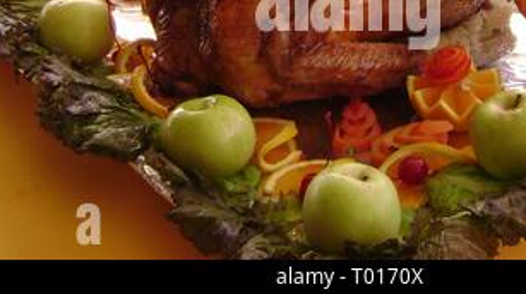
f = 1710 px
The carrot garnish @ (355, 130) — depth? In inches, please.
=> Approximately 55.5 in.
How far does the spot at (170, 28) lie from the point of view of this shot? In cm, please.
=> It's about 147.2 cm away.
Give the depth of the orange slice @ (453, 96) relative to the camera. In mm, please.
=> I'd say 1421 mm.
